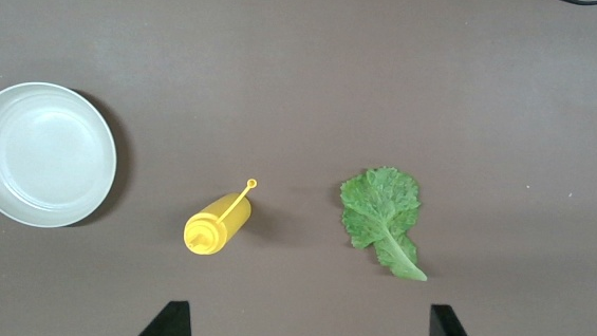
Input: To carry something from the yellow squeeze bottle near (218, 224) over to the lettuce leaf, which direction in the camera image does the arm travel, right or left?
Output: right
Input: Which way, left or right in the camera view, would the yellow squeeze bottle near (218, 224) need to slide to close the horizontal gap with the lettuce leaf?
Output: right
